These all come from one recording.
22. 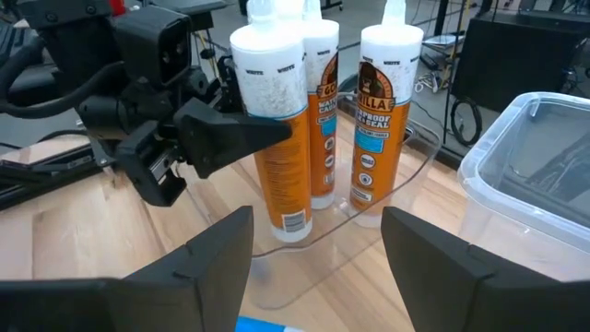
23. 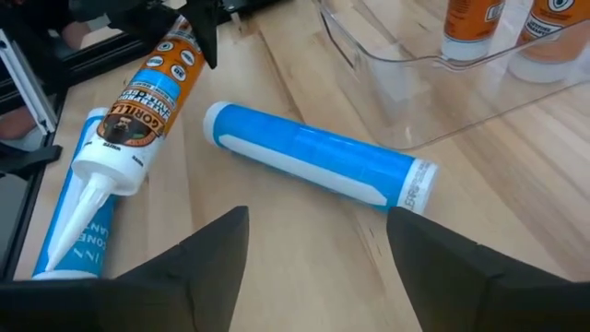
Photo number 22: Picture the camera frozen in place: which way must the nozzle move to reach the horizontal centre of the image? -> left
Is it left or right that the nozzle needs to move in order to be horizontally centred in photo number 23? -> right
